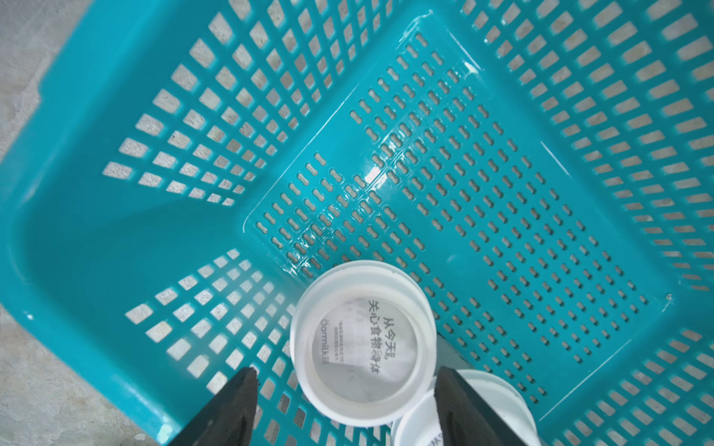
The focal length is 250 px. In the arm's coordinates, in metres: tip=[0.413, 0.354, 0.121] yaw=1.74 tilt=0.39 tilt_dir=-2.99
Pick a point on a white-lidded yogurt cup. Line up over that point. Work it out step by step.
White-lidded yogurt cup: pixel (363, 343)
Going straight down, the gripper lands at: (347, 347)
Offset right in the picture: about 0.007 m
Offset up in the picture: about 0.002 m
Picture right, in the arm's axes = (cos(yaw), sin(yaw)) = (cos(1.74), sin(1.74)) = (-0.168, 0.986)
Picture up, in the arm's axes = (-sin(yaw), cos(yaw)) = (-0.986, -0.168)
Move = offset right * picture right + offset up * picture up = 0.007 * (-0.168, 0.986) + 0.002 * (-0.986, -0.168) = (-0.003, 0.007) m
Target = tip + move = (0.413, 0.354) + (-0.003, 0.007) = (0.410, 0.361) m
Length of the move = sqrt((-0.003)^2 + 0.007^2) = 0.008 m
Lined up before moving (within 0.02 m)? 0.008 < 0.02, so yes
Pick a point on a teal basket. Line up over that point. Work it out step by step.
Teal basket: pixel (96, 230)
Going straight down, the gripper lands at: (347, 347)
Offset right in the picture: about -0.102 m
Offset up in the picture: about 0.051 m
Picture right, in the arm's axes = (cos(yaw), sin(yaw)) = (cos(1.74), sin(1.74)) = (-0.168, 0.986)
Picture up, in the arm's axes = (-sin(yaw), cos(yaw)) = (-0.986, -0.168)
Move = offset right * picture right + offset up * picture up = -0.102 * (-0.168, 0.986) + 0.051 * (-0.986, -0.168) = (-0.033, -0.109) m
Target = tip + move = (0.413, 0.354) + (-0.033, -0.109) = (0.380, 0.245) m
Length of the move = sqrt((-0.033)^2 + (-0.109)^2) = 0.114 m
Lined up before moving (within 0.02 m)? 0.114 >= 0.02, so no
